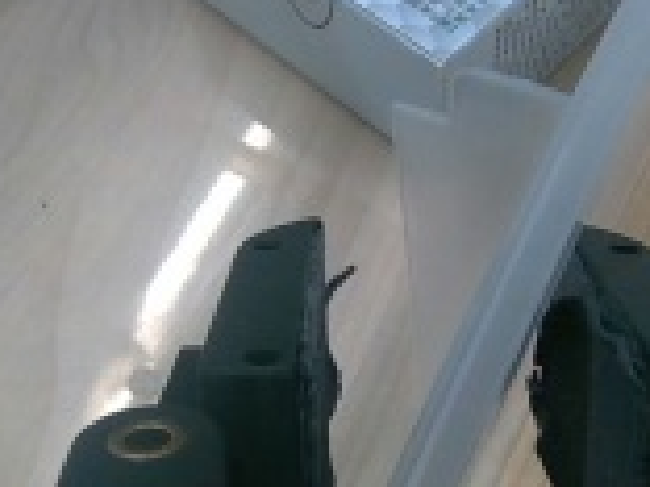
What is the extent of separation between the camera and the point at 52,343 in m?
0.191

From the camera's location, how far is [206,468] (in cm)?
7.3

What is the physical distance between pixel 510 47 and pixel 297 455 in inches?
5.11

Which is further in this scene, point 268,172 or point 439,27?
point 268,172

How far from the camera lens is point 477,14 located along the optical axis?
17.8 cm

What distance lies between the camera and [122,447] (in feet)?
0.253

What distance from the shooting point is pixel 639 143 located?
20.1cm

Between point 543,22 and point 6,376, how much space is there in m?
0.134

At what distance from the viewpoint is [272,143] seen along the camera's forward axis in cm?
21.1

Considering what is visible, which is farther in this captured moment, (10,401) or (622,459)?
(10,401)

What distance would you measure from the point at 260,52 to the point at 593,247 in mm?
135

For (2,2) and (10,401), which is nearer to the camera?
(10,401)

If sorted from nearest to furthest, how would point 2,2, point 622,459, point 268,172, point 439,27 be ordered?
point 622,459
point 439,27
point 268,172
point 2,2

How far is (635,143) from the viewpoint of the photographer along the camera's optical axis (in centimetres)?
20.1

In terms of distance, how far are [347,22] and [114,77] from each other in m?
0.065

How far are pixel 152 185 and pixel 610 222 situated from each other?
10.2 centimetres

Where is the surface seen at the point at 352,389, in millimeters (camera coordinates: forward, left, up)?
(179, -6, -29)

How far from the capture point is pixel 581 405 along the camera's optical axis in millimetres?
94

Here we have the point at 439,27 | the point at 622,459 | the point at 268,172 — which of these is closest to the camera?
the point at 622,459

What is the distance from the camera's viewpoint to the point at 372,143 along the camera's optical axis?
0.208 m

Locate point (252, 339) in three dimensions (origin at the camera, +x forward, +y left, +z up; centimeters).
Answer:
(8.8, 0.7, -0.9)

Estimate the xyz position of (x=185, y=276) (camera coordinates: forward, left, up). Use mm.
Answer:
(196, 29, -7)
